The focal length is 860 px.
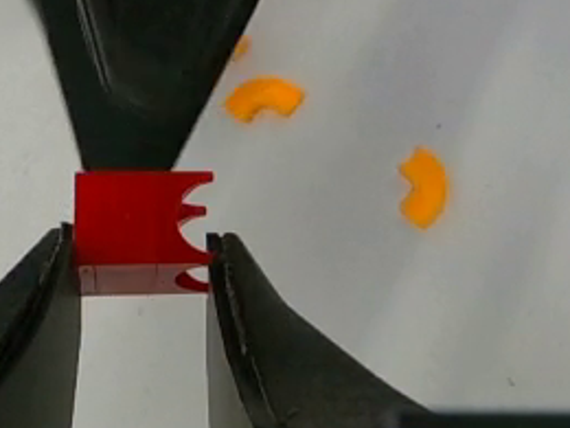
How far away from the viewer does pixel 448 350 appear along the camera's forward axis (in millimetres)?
419

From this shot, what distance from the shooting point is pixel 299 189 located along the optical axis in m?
0.457

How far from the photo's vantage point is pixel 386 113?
18.59 inches

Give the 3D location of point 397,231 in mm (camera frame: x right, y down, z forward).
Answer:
(55, 8, 444)

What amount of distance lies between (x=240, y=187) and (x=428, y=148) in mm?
101

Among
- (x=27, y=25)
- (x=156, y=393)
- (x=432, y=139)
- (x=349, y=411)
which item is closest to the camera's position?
(x=349, y=411)

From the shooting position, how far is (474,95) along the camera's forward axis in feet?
1.551

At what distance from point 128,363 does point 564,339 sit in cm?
20.6

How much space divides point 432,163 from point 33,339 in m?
0.377

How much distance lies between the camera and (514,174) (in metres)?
0.452

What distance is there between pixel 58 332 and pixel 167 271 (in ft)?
0.090

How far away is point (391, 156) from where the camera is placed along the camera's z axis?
0.461 metres

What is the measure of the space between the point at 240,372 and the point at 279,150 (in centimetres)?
38.2

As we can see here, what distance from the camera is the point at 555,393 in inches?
16.06

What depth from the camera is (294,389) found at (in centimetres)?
8.4

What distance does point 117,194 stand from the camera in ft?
0.450

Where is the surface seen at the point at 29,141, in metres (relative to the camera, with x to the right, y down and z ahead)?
(-0.147, -0.042, 0.481)

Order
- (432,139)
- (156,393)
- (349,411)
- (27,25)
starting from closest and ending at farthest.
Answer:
(349,411) → (156,393) → (432,139) → (27,25)

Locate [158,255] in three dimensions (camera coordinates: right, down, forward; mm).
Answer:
(-20, 6, 135)

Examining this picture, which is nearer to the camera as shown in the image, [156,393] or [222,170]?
[156,393]

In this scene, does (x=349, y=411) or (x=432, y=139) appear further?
(x=432, y=139)

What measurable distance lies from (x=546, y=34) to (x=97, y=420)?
0.315 metres

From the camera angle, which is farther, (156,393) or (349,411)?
(156,393)
